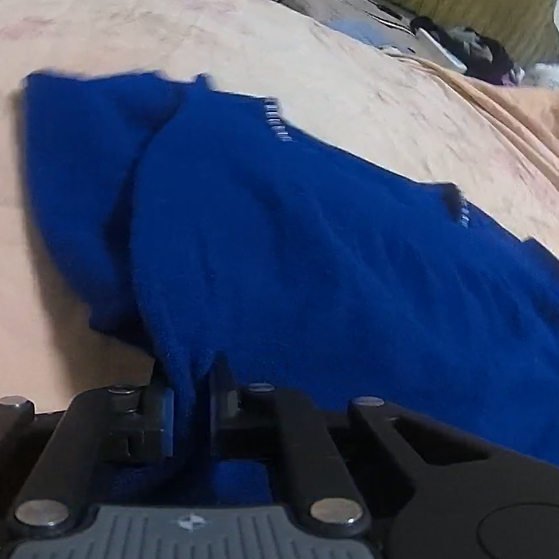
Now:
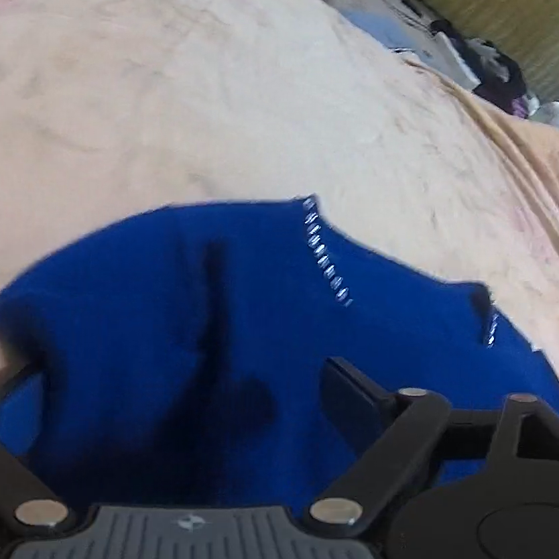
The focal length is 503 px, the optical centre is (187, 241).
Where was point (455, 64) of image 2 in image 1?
[439, 54]
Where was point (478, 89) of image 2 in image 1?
[465, 72]
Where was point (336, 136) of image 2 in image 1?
[324, 108]
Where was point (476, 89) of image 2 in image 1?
[463, 72]
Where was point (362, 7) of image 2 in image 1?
[340, 16]
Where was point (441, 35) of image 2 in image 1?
[421, 31]
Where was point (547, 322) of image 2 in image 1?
out of view
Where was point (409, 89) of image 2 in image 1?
[391, 73]
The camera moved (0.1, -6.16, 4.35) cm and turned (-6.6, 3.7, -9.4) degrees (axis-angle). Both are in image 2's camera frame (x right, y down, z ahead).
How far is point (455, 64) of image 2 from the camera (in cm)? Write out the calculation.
Same point in image 1: (439, 54)
Lens distortion: too large to triangulate
Depth by eye ≈ 102.8 cm
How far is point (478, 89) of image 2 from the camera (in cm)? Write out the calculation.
Same point in image 1: (465, 72)
Lens distortion: too large to triangulate
Depth by eye ≈ 102.6 cm
